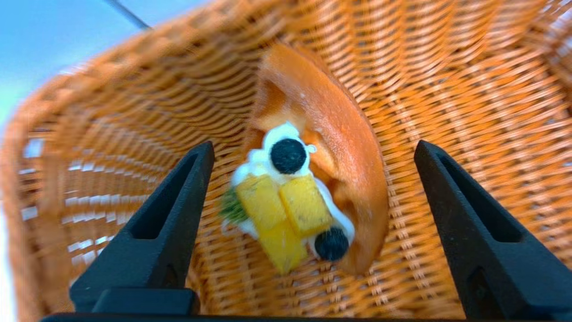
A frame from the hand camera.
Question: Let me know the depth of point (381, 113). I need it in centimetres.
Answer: 17.1 centimetres

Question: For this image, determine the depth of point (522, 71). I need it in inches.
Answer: 6.1 inches

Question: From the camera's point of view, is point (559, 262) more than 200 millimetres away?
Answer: no

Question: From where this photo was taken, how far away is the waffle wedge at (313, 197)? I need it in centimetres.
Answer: 10.6 centimetres

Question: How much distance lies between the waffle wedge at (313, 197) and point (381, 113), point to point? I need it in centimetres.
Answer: 9.0 centimetres

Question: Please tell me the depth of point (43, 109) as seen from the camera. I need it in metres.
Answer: 0.123 metres

